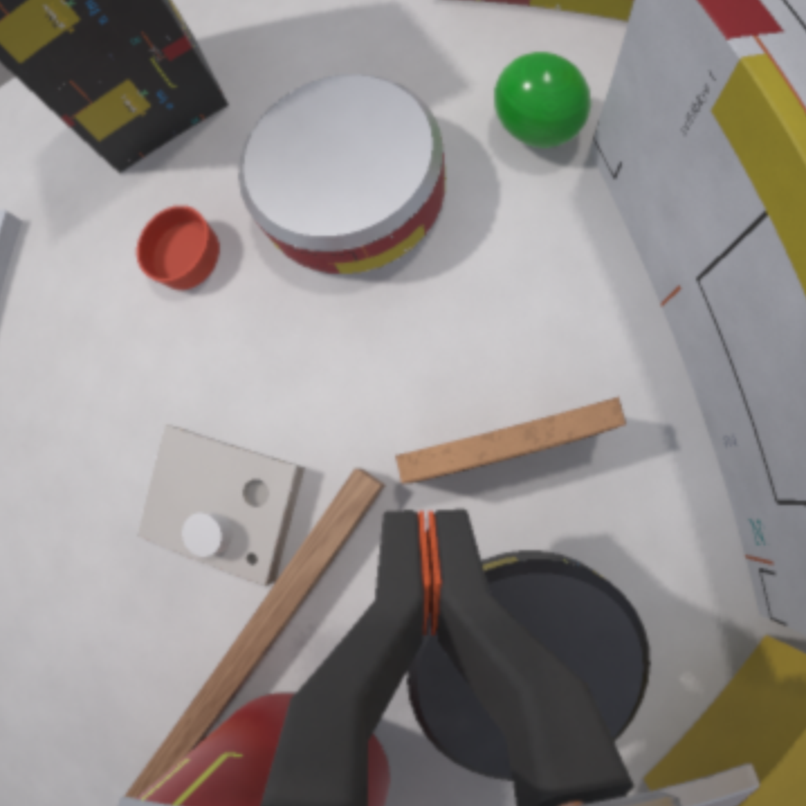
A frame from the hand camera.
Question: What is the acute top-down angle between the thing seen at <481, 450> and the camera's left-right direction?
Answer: 13 deg

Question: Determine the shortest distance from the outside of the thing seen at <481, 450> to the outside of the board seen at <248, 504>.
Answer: 4.2 centimeters

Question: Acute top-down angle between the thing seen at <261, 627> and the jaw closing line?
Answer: 55 deg

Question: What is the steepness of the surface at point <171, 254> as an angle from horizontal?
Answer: 0 deg

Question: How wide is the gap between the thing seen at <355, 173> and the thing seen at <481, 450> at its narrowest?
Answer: 7.8 centimeters

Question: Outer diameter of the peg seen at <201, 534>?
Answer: 1.7 centimeters

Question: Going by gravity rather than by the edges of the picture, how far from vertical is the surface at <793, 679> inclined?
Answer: 0 deg

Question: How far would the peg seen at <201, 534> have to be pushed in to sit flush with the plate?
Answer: 1.1 centimeters

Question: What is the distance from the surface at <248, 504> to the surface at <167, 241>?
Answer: 12.8 centimeters

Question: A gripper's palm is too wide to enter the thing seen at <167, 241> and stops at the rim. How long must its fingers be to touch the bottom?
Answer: 1.2 centimeters

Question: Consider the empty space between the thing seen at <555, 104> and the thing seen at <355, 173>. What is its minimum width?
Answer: 2.7 centimeters

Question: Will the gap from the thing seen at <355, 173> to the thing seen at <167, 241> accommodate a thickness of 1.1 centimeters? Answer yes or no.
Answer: yes

